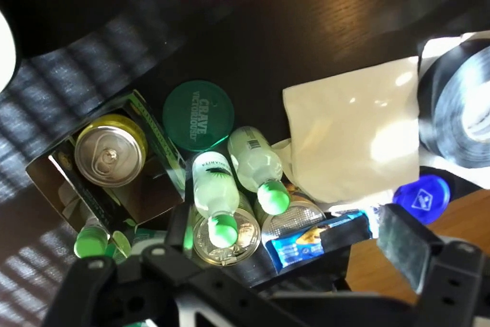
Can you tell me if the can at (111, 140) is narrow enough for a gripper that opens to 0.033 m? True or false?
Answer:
false
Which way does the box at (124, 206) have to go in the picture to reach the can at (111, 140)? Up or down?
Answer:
up
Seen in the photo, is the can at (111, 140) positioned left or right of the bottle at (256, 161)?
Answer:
left
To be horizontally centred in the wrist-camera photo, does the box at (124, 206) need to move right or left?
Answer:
right
